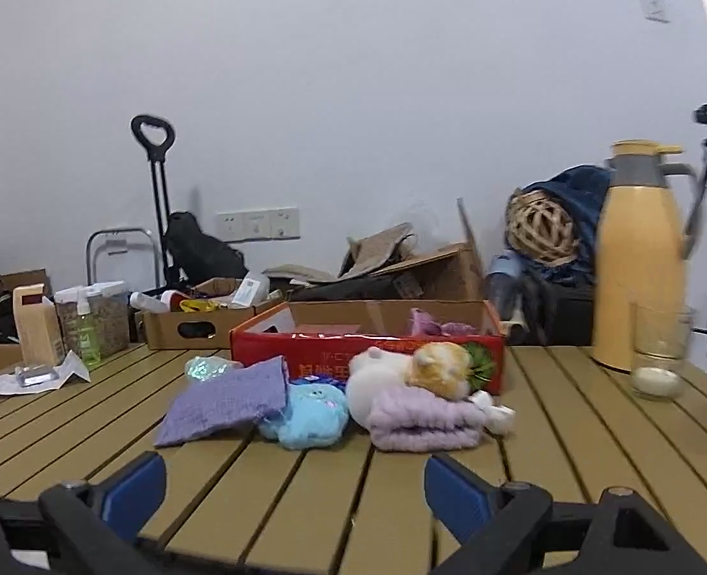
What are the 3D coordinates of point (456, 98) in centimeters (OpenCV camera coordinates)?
(29.0, -52.4, 122.6)

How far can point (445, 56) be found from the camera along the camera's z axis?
121.3 centimetres

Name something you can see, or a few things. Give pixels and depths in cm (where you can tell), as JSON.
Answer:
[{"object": "red cardboard box", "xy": [360, 343], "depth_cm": 53.3}, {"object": "glass", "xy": [658, 356]}, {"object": "slatted wooden table", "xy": [552, 449], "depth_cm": 38.2}, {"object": "blue plush", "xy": [312, 404], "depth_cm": 42.8}, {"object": "purple cloth", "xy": [226, 401], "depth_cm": 43.1}, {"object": "yellow thermos", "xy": [638, 283], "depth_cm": 54.5}]

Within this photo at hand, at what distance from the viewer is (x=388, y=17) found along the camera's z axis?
121.9 centimetres

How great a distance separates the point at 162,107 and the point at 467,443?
1388mm

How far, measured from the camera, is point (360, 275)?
2.810ft

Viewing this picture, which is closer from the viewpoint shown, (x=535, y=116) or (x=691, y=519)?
(x=691, y=519)

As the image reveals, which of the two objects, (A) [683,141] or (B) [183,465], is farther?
(A) [683,141]

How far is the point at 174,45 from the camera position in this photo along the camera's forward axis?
4.320 feet

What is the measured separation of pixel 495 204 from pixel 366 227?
36.3 centimetres

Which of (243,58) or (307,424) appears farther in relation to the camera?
(243,58)

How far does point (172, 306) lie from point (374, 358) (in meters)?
0.480

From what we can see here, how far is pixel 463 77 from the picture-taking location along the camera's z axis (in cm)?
121.4

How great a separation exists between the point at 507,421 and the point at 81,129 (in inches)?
63.54

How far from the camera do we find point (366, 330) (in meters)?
0.762

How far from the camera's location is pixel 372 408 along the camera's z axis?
410mm

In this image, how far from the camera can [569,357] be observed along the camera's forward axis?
64.5cm

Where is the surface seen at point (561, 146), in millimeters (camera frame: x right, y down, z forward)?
(580, -400, 1194)
